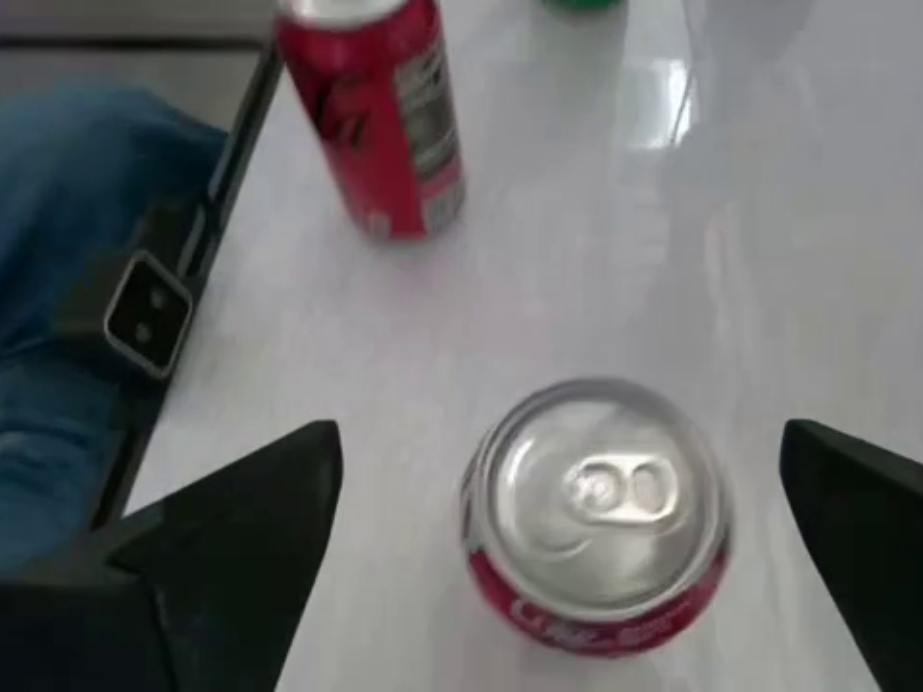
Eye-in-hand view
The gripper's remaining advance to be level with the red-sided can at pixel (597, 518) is 2 cm.
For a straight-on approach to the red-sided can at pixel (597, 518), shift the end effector 1 cm to the right and 3 cm down.
